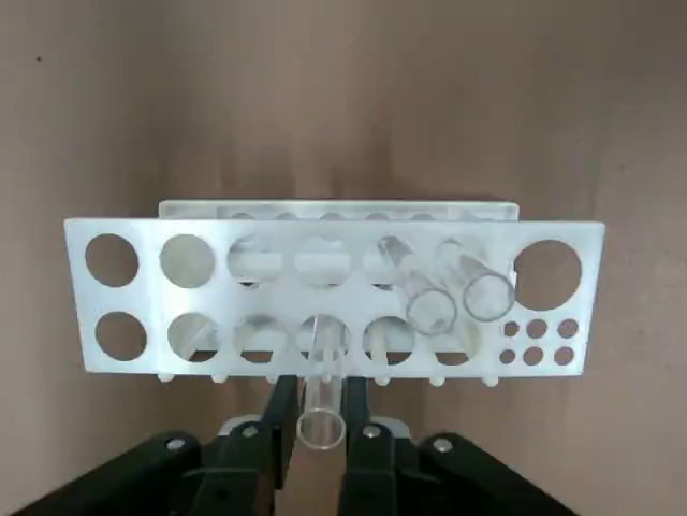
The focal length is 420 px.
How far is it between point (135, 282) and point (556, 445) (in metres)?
0.300

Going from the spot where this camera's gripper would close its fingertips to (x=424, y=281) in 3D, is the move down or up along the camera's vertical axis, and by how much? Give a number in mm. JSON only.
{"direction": "up", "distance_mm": 44}

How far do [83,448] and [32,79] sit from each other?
0.837ft

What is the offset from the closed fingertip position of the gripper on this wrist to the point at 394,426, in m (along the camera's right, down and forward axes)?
(0.031, 0.025, 0.037)

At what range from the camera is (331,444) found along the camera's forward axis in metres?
0.127

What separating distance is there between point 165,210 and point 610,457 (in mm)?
355

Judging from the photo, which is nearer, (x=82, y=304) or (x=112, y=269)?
(x=82, y=304)

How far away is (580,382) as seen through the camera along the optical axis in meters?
0.289

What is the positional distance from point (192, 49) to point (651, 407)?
0.385m

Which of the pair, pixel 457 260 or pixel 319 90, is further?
pixel 319 90

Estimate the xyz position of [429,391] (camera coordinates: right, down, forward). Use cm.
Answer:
(5.9, 9.0, 29.2)

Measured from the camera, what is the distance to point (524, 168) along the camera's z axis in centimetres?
25.6

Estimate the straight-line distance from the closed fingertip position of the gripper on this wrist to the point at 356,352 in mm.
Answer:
30

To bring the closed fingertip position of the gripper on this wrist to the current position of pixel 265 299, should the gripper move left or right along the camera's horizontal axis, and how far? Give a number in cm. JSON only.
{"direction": "left", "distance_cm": 2.5}

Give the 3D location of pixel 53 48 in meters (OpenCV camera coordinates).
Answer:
(-0.173, -0.127, 0.244)

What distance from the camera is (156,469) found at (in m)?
0.094

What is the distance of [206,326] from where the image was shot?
0.626 feet

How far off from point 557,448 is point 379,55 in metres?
0.296

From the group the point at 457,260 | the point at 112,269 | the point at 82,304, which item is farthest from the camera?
the point at 112,269

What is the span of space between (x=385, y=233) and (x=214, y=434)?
222mm

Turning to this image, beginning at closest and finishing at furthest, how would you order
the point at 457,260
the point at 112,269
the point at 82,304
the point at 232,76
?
the point at 457,260 → the point at 82,304 → the point at 232,76 → the point at 112,269

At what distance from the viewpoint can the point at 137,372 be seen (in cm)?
18.5

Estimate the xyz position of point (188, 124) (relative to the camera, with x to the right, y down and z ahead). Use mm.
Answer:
(-96, -85, 253)

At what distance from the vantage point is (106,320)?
0.284 meters

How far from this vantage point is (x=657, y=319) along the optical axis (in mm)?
278

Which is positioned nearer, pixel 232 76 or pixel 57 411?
pixel 232 76

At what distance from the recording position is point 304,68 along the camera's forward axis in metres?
0.245
